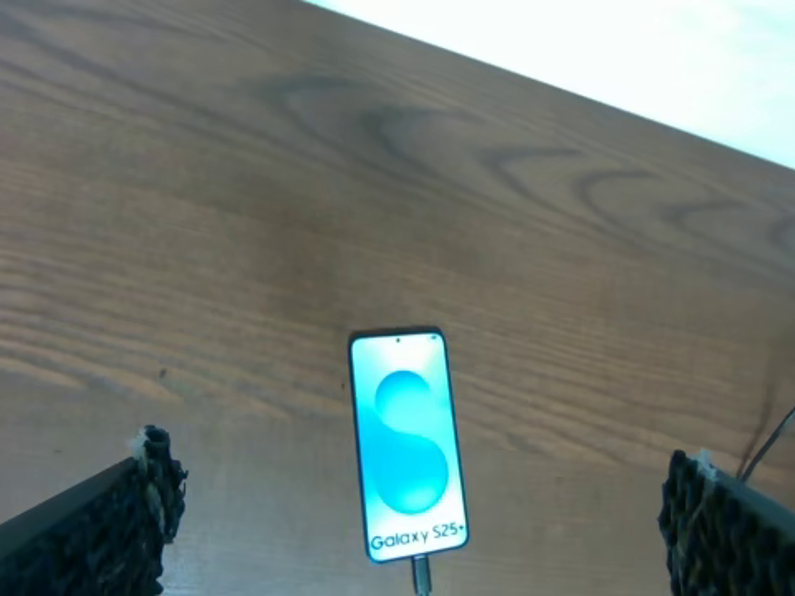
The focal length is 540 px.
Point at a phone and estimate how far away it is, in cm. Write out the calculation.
Location: (413, 495)
Edge pixels: (399, 330), (418, 554)
Size in pixels = sqrt((418 - 399)^2 + (554 - 330)^2) = 225 px
Physical size ≈ 16.0 cm
Depth = focal length * physical size / size in pixels = 540 * 16.0 / 225 = 38.4 cm
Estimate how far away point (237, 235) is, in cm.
40.0
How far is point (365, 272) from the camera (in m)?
0.42
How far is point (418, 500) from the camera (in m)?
0.38
